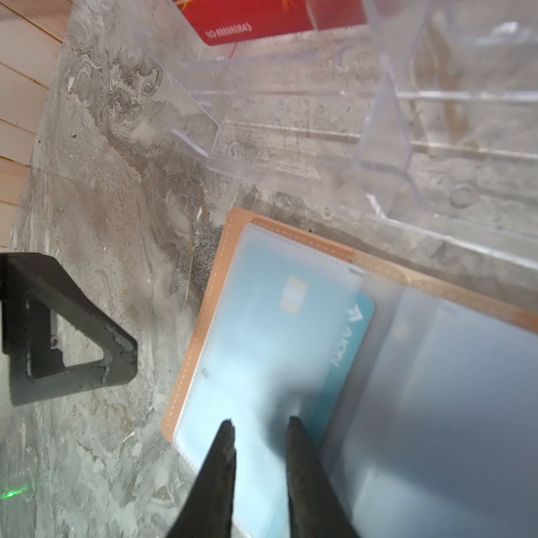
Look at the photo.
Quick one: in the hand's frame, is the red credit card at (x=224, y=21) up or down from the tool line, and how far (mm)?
up: 114
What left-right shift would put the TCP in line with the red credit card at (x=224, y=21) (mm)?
left: 15
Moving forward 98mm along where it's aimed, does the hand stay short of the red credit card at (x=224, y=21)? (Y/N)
N
